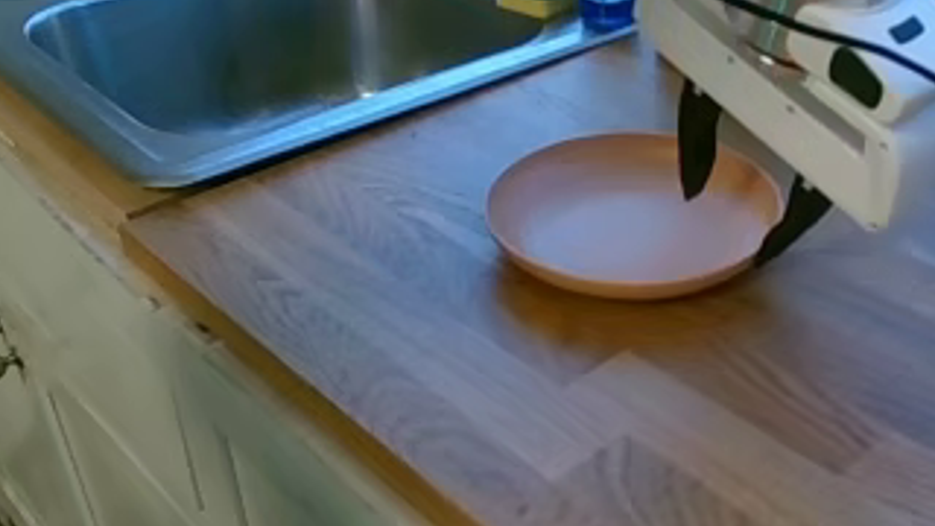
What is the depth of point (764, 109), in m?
0.62
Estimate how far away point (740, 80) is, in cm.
62.0
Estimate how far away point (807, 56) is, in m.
0.55
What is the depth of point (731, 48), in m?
0.61
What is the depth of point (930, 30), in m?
0.55
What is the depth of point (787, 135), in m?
0.61
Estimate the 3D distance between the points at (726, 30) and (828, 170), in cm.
9.3
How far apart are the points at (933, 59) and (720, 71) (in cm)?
13.0
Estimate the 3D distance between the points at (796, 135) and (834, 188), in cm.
3.4
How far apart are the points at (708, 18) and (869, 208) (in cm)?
13.5
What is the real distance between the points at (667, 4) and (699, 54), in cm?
3.3
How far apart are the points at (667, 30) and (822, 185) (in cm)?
12.7
